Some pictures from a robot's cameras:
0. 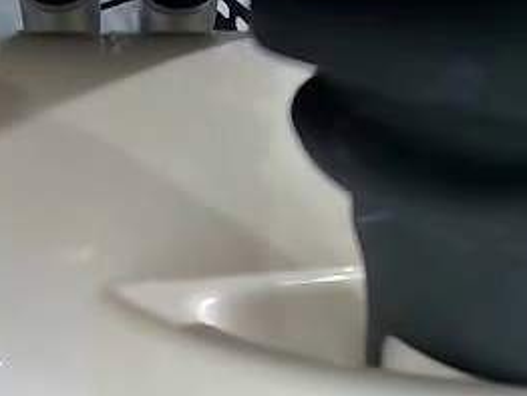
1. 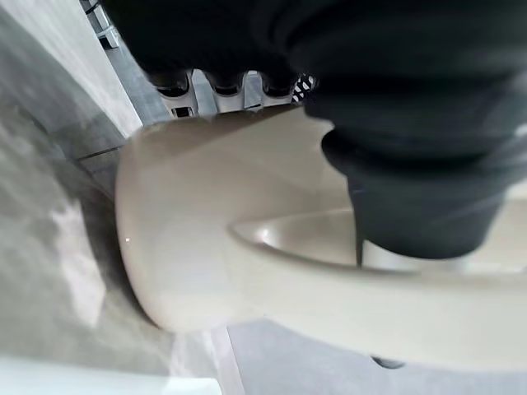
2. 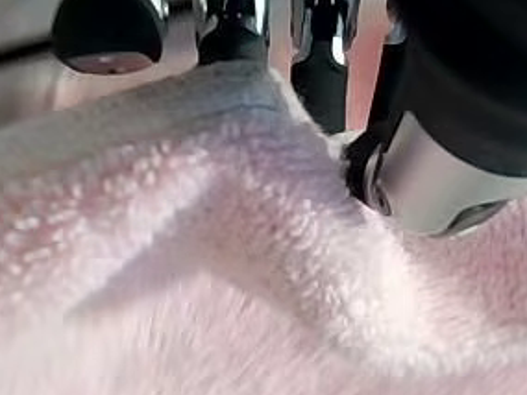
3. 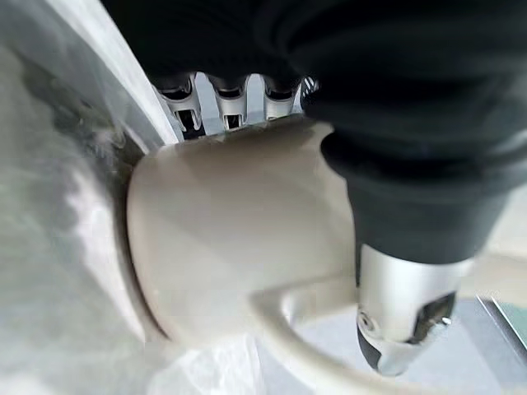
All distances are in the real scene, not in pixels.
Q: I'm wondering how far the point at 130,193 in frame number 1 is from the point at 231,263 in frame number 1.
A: 4.2 centimetres
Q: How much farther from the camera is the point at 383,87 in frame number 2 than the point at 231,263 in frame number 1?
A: 3.7 centimetres
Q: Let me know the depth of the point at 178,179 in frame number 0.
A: 9.4 centimetres
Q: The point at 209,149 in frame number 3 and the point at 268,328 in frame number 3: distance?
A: 6.6 centimetres
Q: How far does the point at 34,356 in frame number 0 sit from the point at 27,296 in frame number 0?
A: 0.9 centimetres
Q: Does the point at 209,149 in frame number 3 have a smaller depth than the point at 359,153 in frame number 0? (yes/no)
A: no
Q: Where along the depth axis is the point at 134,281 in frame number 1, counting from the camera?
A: 9.1 centimetres
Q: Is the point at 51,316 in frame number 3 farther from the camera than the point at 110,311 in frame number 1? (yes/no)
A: no
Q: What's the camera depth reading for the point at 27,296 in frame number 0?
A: 8.4 centimetres
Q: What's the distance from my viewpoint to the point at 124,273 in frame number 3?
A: 8.9 centimetres
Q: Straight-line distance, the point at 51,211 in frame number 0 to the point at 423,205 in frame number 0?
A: 5.2 centimetres
